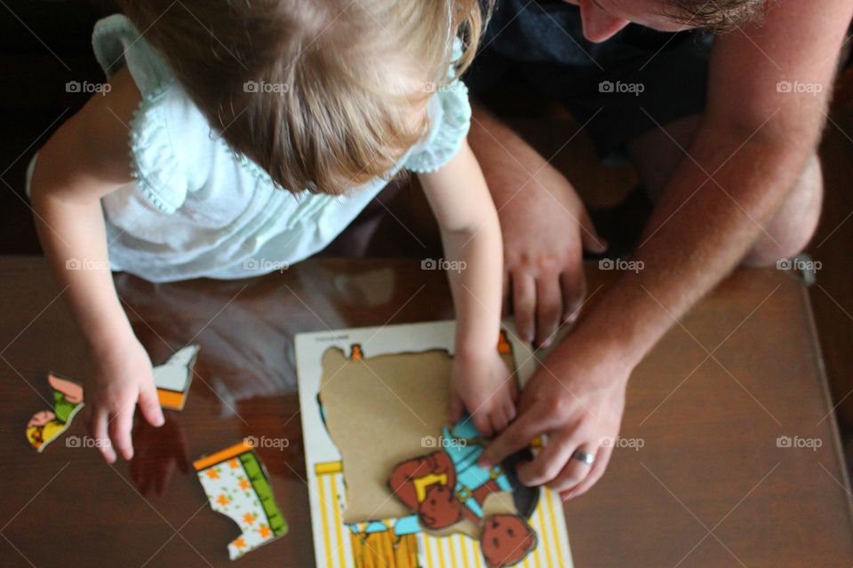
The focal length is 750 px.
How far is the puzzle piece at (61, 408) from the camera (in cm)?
81.9
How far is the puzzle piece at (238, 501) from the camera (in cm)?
80.0
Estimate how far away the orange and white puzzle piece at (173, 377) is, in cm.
84.4
